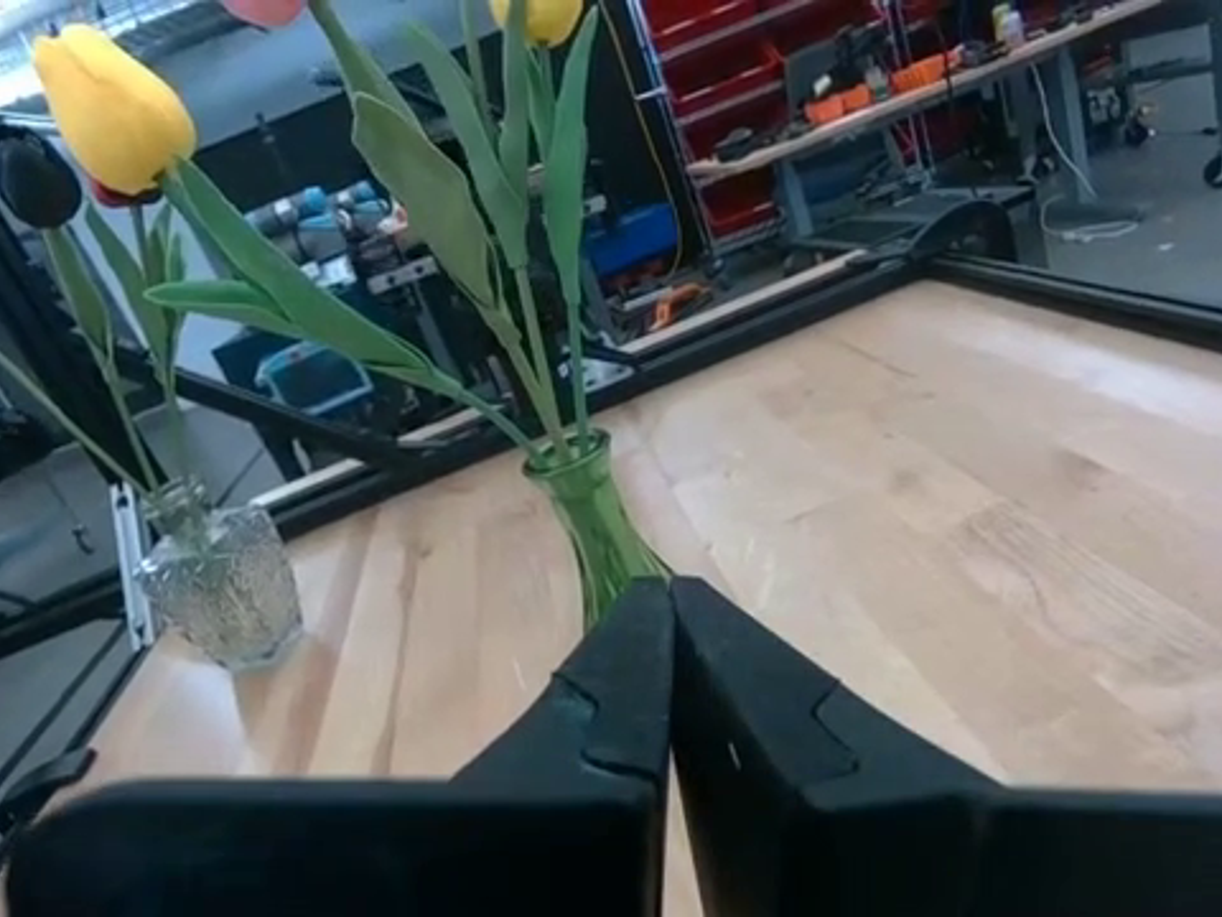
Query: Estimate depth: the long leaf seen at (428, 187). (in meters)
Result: roughly 0.260 meters
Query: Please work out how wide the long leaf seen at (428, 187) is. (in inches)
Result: roughly 0.8 inches
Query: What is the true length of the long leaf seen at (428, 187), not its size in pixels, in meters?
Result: roughly 0.066 meters
